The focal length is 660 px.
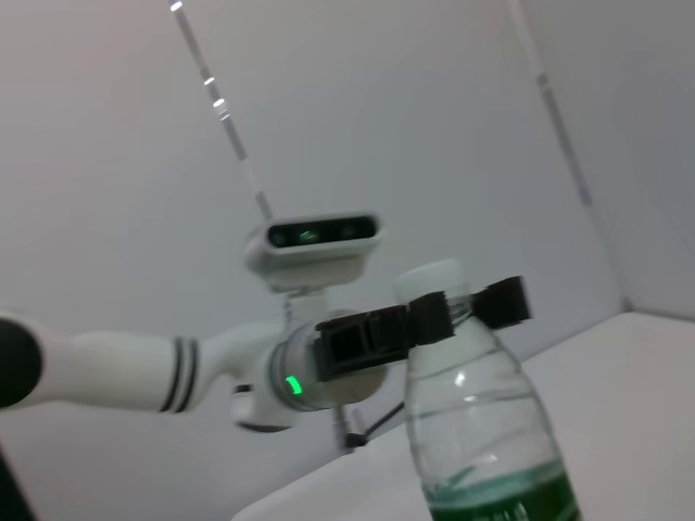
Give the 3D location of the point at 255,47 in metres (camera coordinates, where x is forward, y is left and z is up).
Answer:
(0.812, 0.122, 0.264)

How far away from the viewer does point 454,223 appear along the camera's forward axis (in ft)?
2.890

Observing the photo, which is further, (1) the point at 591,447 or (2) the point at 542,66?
(2) the point at 542,66

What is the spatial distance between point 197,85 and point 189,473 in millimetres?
486

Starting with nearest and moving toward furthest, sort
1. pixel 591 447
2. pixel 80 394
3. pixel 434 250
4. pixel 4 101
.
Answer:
1. pixel 80 394
2. pixel 591 447
3. pixel 4 101
4. pixel 434 250

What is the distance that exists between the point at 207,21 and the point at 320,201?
0.255 meters

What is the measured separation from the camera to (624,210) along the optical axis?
838 millimetres

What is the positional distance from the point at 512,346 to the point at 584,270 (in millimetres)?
147

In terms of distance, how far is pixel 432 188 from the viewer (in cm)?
87.1

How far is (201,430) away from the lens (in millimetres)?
840

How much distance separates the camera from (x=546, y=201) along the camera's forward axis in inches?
35.47

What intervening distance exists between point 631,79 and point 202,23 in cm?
49.8

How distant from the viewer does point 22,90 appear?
2.523ft

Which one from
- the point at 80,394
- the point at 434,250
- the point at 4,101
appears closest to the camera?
the point at 80,394

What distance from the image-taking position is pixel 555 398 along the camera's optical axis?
0.756 meters

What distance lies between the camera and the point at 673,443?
0.573m

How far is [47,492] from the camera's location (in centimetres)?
81.0

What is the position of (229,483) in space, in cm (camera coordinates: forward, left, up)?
(85.2, 16.1, -28.5)

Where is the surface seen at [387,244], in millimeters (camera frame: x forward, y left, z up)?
(867, -43, 23)

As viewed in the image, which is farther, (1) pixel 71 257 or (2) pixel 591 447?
(1) pixel 71 257

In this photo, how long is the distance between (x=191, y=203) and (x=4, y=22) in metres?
0.289

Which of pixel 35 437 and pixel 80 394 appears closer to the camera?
pixel 80 394

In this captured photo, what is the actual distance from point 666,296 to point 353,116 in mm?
456
